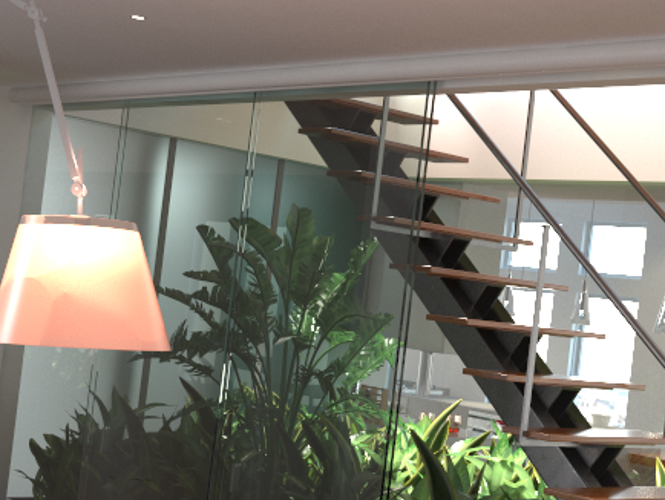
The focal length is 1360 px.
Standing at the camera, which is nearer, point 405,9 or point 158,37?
point 405,9

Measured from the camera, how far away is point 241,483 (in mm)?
5005

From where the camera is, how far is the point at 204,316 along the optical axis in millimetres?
5279

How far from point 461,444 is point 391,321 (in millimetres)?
2547

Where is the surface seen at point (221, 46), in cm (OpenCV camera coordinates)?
(-38, -70, 468)

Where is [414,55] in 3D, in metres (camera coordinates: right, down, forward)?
(0.27, -0.63, 4.44)

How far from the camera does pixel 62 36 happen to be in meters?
4.83

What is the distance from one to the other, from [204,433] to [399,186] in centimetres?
133

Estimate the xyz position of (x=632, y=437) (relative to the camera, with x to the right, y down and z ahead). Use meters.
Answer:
(1.01, 0.63, 4.58)

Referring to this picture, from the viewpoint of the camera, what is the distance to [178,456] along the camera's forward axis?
5.31 metres

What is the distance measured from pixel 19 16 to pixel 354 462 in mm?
1870

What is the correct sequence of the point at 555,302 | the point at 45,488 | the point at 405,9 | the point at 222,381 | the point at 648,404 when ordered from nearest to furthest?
1. the point at 405,9
2. the point at 222,381
3. the point at 45,488
4. the point at 648,404
5. the point at 555,302

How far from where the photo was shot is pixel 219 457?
16.8 ft

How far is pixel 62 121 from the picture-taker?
2.63 meters

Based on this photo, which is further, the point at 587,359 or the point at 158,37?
the point at 587,359

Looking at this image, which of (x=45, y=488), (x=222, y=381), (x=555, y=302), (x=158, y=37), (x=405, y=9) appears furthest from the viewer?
(x=555, y=302)

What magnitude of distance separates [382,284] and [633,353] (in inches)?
102

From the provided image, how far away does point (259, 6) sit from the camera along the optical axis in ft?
12.9

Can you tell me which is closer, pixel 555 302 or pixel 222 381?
pixel 222 381

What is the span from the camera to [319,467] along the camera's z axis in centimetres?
470

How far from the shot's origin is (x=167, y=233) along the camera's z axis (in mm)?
5525

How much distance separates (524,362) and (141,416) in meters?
1.61

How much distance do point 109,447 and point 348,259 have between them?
1.60 m
